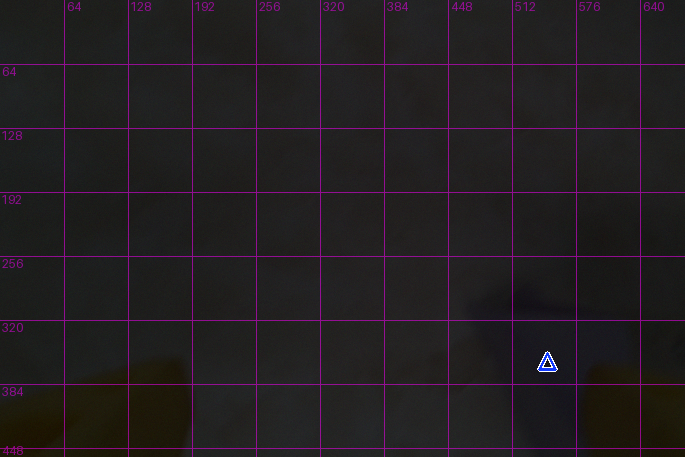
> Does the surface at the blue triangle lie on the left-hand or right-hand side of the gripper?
For the surface at the blue triangle, it's right.
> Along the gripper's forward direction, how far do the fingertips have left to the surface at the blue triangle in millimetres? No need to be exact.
Roughly 129 millimeters.
